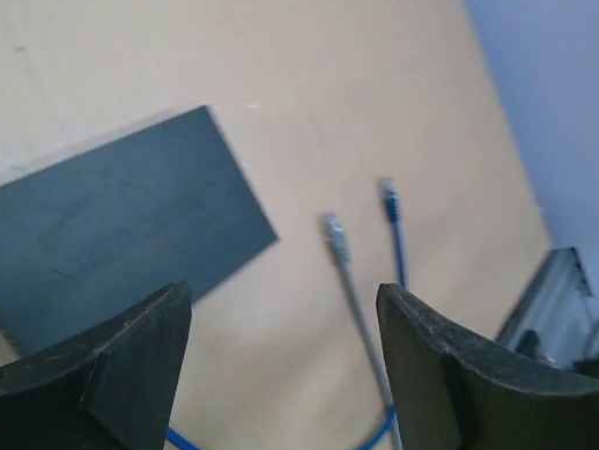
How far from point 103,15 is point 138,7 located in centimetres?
2.6

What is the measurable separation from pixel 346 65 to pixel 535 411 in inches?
16.69

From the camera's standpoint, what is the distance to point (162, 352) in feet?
0.387

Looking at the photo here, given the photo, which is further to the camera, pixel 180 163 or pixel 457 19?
pixel 457 19

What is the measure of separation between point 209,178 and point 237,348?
0.112m

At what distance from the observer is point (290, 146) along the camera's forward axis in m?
0.364

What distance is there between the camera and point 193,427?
26.3 centimetres

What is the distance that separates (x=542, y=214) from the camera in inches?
28.31

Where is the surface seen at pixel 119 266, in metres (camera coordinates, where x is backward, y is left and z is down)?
(-0.229, 0.092, 0.021)

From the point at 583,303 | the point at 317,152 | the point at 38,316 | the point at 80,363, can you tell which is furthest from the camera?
the point at 583,303

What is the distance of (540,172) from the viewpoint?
0.696 metres

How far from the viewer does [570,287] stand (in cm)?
70.5

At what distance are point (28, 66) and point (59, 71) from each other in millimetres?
15

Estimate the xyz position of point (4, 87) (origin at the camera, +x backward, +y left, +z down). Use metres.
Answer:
(-0.234, 0.152, -0.071)

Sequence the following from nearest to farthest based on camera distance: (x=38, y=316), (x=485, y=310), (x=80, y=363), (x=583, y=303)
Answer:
(x=80, y=363) < (x=38, y=316) < (x=485, y=310) < (x=583, y=303)

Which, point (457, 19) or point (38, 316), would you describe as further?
point (457, 19)

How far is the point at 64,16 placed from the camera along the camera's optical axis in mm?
263

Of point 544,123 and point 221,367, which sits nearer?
point 221,367

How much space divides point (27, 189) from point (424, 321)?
19.2cm

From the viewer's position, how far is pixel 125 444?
9.4 centimetres

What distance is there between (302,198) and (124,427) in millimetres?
278

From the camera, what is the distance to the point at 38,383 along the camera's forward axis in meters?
0.069

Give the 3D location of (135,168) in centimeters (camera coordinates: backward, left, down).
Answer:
(-24.7, 8.9, -3.1)
